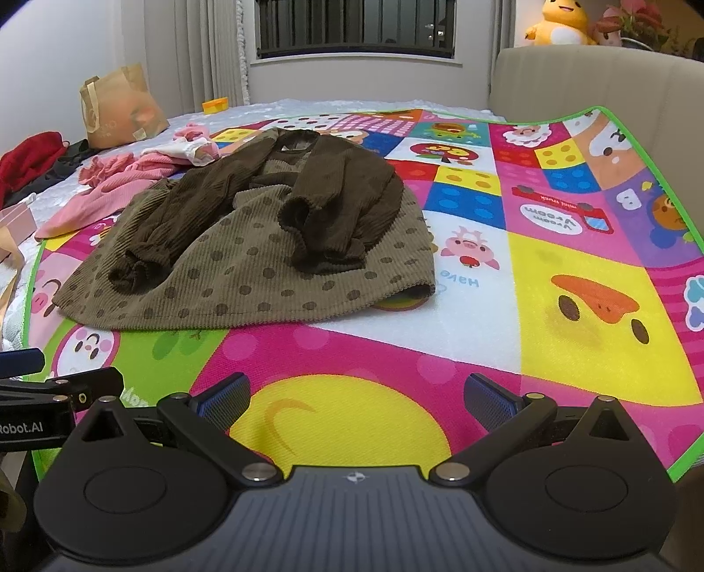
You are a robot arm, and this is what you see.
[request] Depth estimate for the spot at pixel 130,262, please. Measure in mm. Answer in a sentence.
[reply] The distance between the camera and the spot at pixel 130,262 comes out to 237 mm.
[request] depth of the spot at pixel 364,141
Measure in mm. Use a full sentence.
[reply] Seen from the camera, the spot at pixel 364,141 lies at a depth of 607 mm.
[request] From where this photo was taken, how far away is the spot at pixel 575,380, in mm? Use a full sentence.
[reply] Along the camera's viewing axis, the spot at pixel 575,380 is 181 mm out.
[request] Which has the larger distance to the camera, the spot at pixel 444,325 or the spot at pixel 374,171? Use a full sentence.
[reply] Of the spot at pixel 444,325 and the spot at pixel 374,171, the one with the larger depth is the spot at pixel 374,171.
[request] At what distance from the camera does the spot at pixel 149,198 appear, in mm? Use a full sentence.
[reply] The spot at pixel 149,198 lies at roughly 338 mm from the camera.
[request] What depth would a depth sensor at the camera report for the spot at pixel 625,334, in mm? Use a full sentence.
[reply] The z-distance from the camera to the spot at pixel 625,334 is 214 mm.
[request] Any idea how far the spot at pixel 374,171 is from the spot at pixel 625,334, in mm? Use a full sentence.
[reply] The distance separating the spot at pixel 374,171 and the spot at pixel 625,334 is roughly 320 mm.
